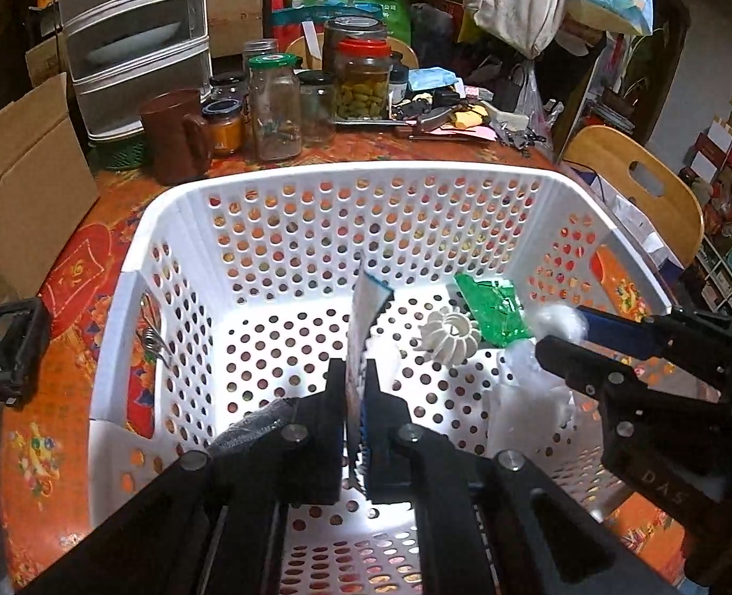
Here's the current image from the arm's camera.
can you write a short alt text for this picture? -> black gripper jaws hold a thin, flat item over a white plastic basket on a patterned orange tablecloth.
What's the distance between the brown mug at (176,135) and the white ribbed ball at (451,339)? -> Approximately 42.6cm
Tell me how far into the scene the brown mug at (176,135) sits, measured from the camera. -> Approximately 35.2cm
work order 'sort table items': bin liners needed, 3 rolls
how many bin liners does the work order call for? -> 3 rolls
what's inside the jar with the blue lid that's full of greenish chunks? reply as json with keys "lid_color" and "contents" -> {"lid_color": "red, not blue", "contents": "greenish-yellow chunks, maybe something pickled"}
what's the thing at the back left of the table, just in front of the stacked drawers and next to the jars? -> a dark brown mug
farther from camera: the white perforated basket at (306,182) than the white ribbed ball at (451,339)? Yes or no? -> No
